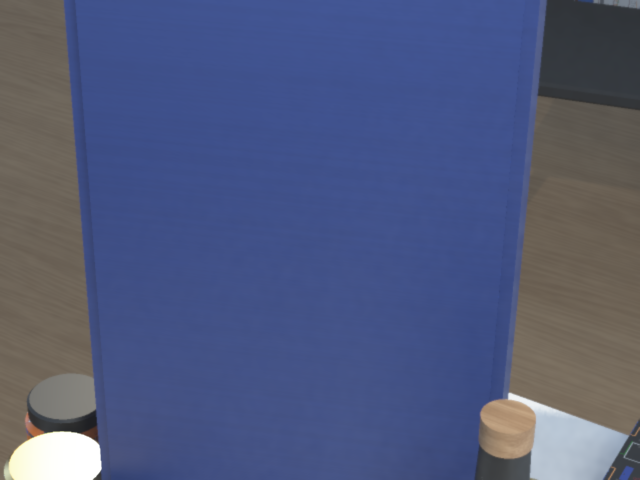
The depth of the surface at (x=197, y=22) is 34.3 in.
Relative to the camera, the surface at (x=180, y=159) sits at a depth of 36.2 in.
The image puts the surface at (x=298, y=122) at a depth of 35.1 in.
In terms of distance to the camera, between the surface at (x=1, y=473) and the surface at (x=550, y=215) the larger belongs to the surface at (x=550, y=215).
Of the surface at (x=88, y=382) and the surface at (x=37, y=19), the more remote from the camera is the surface at (x=37, y=19).
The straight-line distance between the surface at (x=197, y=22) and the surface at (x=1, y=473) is 74.4 in.
